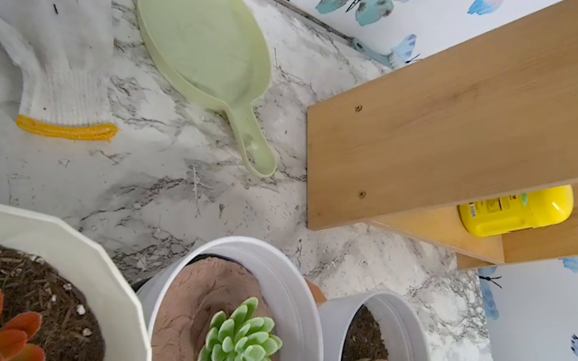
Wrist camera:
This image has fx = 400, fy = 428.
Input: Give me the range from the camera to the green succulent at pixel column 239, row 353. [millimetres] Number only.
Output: 232
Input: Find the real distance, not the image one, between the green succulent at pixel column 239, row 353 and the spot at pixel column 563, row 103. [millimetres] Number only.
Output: 318
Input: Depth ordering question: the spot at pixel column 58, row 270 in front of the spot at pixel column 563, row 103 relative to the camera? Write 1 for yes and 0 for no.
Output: 1
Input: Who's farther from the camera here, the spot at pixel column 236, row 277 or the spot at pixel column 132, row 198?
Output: spot at pixel column 132, row 198
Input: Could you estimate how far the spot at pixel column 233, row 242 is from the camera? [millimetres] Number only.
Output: 253
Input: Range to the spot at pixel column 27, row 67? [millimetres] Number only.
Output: 277
